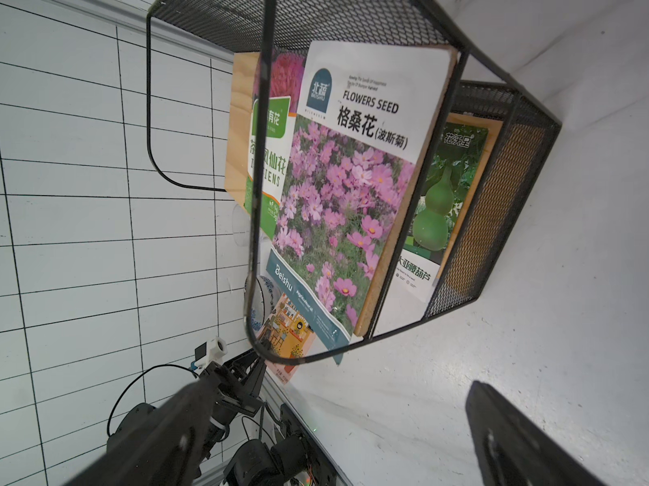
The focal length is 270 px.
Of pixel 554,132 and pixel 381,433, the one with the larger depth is pixel 381,433.
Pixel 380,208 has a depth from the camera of 0.15 m.
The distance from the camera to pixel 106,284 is 0.61 m.
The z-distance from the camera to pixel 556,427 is 0.22 m.
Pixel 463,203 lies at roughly 0.18 m from the camera.
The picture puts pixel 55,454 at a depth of 0.60 m.
